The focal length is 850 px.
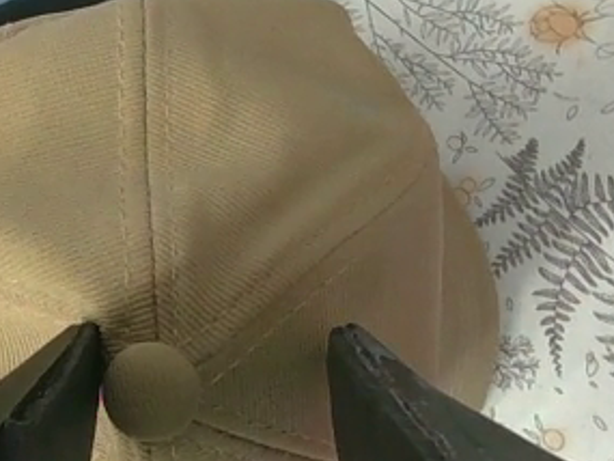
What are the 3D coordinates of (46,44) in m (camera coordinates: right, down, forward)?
(-0.054, -0.039, 0.171)

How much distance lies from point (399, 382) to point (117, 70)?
8.7 cm

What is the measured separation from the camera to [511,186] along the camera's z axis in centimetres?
36.6

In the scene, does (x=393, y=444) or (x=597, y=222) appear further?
(x=597, y=222)

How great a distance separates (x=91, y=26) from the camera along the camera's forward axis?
172 millimetres

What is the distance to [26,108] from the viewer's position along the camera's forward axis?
16.2 centimetres

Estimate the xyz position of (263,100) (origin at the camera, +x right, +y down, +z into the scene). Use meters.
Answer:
(-0.009, -0.026, 0.166)

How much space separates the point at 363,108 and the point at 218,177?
4.3cm

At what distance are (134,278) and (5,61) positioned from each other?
0.188 feet

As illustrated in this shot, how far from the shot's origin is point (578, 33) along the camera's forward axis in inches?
14.45

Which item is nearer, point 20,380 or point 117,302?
point 20,380

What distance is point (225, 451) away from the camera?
0.15m

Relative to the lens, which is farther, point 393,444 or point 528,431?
point 528,431

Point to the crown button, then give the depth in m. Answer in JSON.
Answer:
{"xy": [154, 388], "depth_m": 0.142}

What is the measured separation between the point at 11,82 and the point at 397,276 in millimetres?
90

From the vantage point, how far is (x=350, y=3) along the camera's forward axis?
0.39m

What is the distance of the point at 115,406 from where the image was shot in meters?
0.14

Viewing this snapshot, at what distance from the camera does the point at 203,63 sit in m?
0.16
